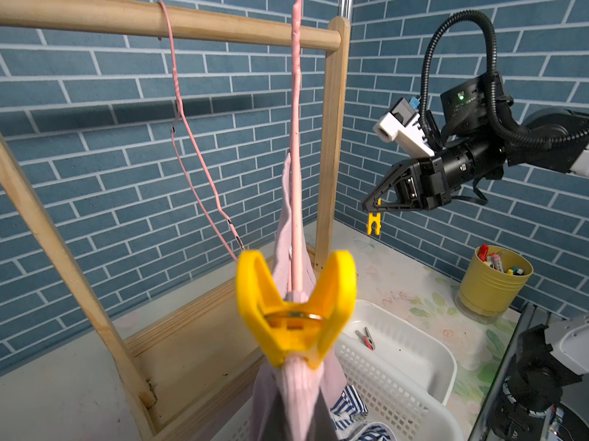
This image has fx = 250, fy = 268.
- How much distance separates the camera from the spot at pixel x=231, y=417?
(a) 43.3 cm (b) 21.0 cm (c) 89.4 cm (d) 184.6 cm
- (a)
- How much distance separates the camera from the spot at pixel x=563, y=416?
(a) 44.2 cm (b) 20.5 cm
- (a)
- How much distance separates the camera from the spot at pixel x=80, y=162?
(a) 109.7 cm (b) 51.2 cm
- (b)
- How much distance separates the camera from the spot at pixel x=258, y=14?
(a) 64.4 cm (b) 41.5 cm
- (a)
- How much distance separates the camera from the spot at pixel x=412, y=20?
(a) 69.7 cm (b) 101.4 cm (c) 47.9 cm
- (a)
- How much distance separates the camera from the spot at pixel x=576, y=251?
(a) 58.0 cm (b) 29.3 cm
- (a)
